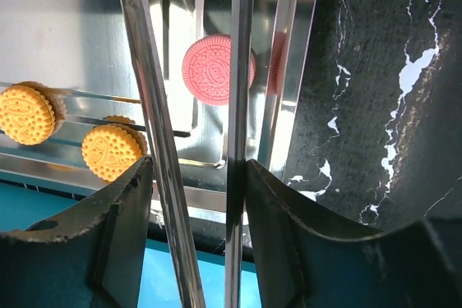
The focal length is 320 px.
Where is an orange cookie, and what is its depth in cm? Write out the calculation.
Location: (24, 114)
Opposite edges: (2, 92), (47, 137)
Size in pixels = sqrt((47 - 2)^2 + (137 - 92)^2) = 64 px
Actual size ≈ 4.6 cm
Depth = focal length * actual size / size in pixels = 320 * 4.6 / 64 = 23.0 cm
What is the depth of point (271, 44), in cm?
19.2
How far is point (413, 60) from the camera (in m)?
0.18
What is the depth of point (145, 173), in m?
0.12
